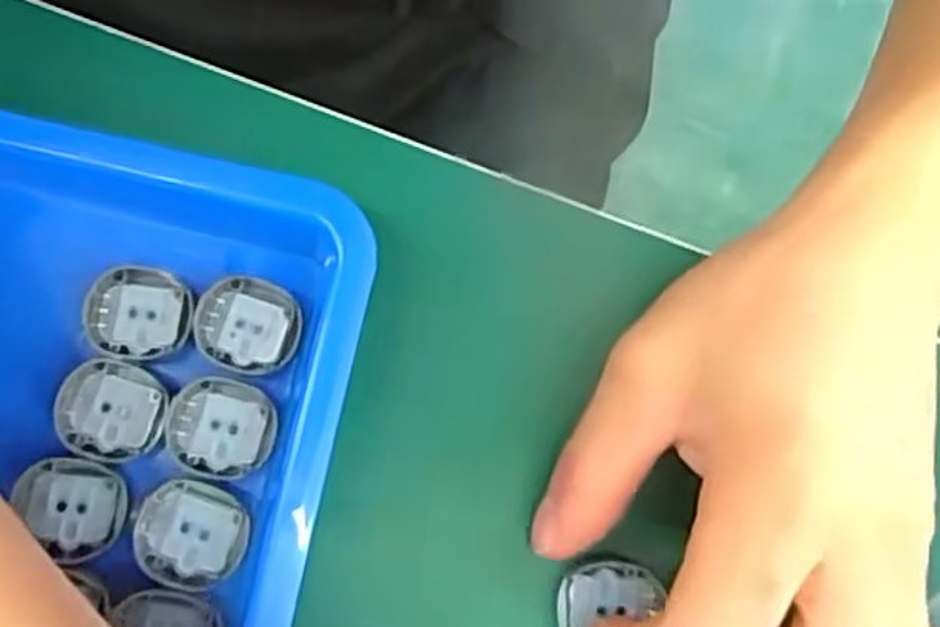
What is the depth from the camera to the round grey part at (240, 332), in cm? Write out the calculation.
Edge pixels: (193, 324), (301, 324)
True size parallel to the image plane ~ 3.0 cm
Size in pixels = 301 - 193 = 108 px
Focal length ~ 920 px
Depth = focal length * true size / size in pixels = 920 * 3.0 / 108 = 25.6 cm
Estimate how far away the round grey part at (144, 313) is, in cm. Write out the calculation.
Edge pixels: (82, 312), (192, 312)
True size parallel to the image plane ~ 3.0 cm
Size in pixels = 192 - 82 = 110 px
Depth = focal length * true size / size in pixels = 920 * 3.0 / 110 = 25.1 cm
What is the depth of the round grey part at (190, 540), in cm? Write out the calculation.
Edge pixels: (132, 532), (250, 532)
True size parallel to the image plane ~ 3.0 cm
Size in pixels = 250 - 132 = 118 px
Depth = focal length * true size / size in pixels = 920 * 3.0 / 118 = 23.4 cm
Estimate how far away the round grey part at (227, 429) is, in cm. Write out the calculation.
Edge pixels: (164, 429), (276, 429)
True size parallel to the image plane ~ 3.0 cm
Size in pixels = 276 - 164 = 112 px
Depth = focal length * true size / size in pixels = 920 * 3.0 / 112 = 24.6 cm
